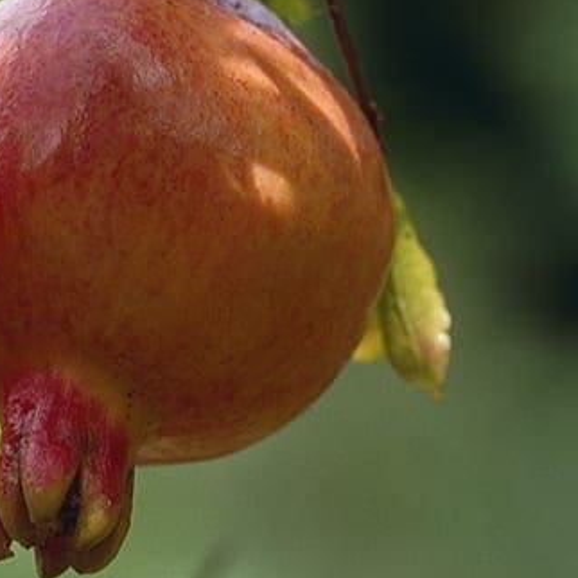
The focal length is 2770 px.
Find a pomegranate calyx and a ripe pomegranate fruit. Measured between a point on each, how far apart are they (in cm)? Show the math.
Pomegranate calyx: pixel (58, 478), depth ≈ 38.1 cm
Ripe pomegranate fruit: pixel (131, 239), depth ≈ 37.3 cm
Offset across the image ≈ 3.4 cm
Depth offset = 38.1 - 37.3 = 0.8 cm
Total distance = √(offset across the image² + depth offset²) = √(3.4² + 0.8²) = 3.5 cm
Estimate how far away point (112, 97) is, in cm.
38.0
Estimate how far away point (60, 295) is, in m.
0.376
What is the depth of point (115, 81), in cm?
38.1
